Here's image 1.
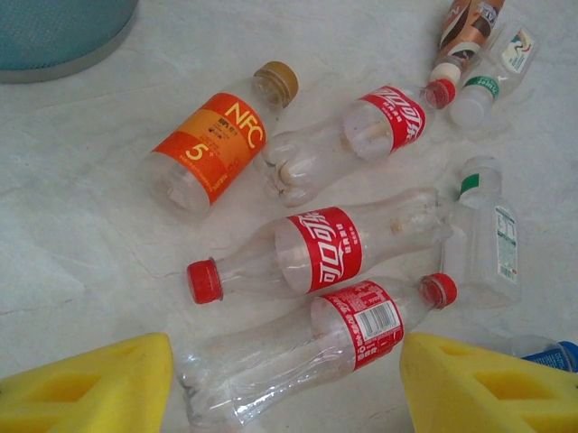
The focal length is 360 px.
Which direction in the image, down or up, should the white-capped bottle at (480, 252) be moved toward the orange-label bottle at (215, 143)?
up

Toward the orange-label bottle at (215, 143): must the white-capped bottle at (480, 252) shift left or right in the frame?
left

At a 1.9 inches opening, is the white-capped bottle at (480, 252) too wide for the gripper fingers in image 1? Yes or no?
yes

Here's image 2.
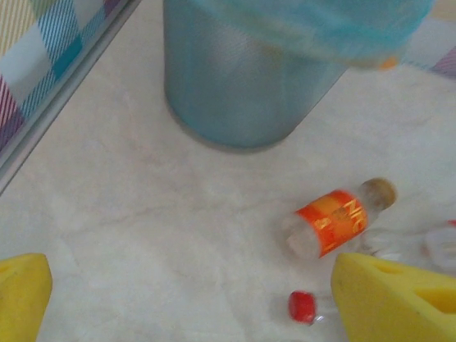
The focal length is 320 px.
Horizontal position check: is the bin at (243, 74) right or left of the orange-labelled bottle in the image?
left

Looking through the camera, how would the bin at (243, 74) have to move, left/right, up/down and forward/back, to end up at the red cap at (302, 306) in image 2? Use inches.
right 2.5 inches, down 9.0 inches and forward 0.7 inches

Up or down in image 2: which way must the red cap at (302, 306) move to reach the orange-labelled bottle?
up

